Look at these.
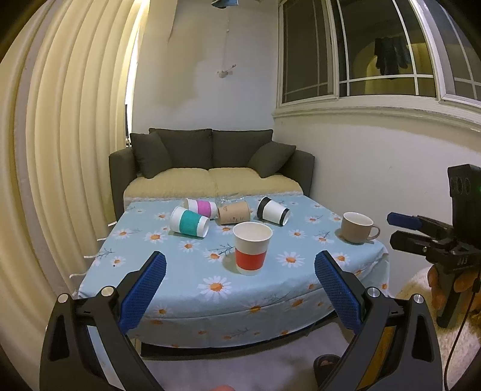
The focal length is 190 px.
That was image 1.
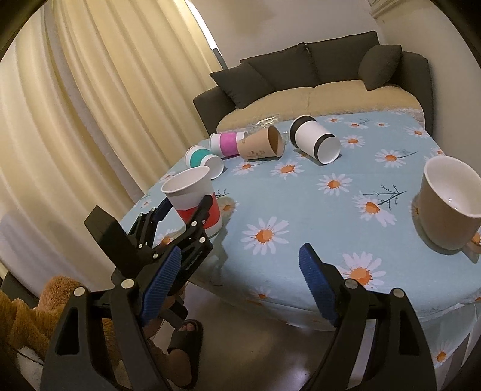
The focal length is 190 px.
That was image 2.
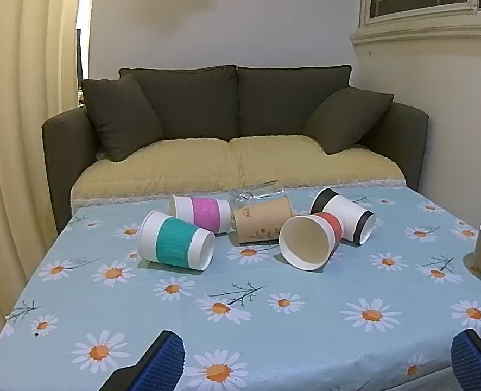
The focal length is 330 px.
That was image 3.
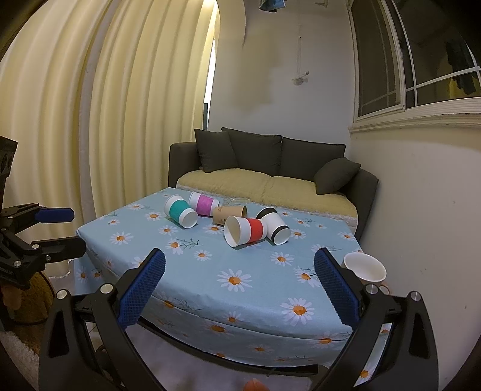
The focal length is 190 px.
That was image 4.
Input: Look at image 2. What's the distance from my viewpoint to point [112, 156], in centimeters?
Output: 76.0 cm
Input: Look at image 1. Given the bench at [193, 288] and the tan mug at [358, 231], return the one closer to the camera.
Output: the bench
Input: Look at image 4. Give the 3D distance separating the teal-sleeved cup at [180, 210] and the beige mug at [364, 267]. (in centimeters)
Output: 46.6 cm
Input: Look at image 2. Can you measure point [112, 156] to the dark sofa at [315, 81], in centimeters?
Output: 134.2 cm
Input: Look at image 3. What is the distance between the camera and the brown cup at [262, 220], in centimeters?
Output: 49.7 cm
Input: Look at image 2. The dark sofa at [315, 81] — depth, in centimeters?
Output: 100.3 cm
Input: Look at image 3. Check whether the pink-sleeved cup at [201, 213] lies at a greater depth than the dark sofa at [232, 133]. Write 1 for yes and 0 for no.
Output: 0
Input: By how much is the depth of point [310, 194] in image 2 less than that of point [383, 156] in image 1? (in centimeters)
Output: 41.1 cm
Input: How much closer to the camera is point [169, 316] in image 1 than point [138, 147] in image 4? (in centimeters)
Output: 77.7 cm
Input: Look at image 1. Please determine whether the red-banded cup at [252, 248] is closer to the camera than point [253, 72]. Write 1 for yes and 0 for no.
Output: 1
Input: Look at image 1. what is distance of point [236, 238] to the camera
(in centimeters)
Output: 32.7 cm
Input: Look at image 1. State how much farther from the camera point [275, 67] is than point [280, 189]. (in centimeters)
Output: 34.7 cm
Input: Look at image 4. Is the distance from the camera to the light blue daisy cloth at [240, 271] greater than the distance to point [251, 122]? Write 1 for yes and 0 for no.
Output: 0
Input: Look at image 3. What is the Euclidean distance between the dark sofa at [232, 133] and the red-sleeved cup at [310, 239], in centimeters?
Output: 114.2 cm
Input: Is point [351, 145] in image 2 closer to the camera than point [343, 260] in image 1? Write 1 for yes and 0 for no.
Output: 1
